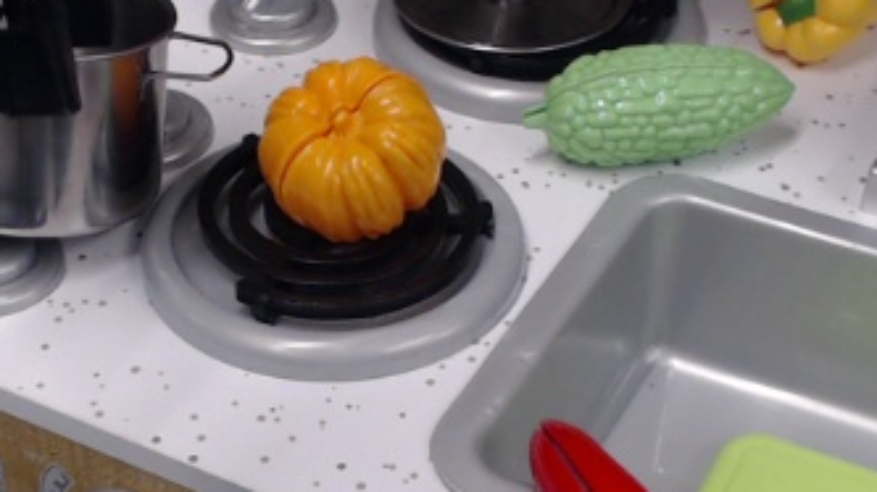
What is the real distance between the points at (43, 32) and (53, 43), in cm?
0.5
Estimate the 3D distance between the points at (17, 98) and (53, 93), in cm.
1.2
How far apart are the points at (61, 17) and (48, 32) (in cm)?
0.9
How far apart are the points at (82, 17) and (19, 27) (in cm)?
7.3
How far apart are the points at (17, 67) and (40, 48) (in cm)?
1.0
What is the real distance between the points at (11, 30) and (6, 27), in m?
0.002
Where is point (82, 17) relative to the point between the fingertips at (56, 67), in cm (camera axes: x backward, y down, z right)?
-1.8, -2.1, 0.5
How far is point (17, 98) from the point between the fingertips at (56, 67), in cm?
3.3
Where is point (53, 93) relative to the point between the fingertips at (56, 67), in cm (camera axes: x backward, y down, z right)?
2.9, 1.5, 0.5
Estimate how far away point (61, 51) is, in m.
0.469
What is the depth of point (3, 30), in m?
0.462
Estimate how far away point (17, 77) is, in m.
0.481
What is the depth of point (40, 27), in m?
0.461
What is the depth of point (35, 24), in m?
0.460
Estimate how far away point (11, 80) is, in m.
0.481
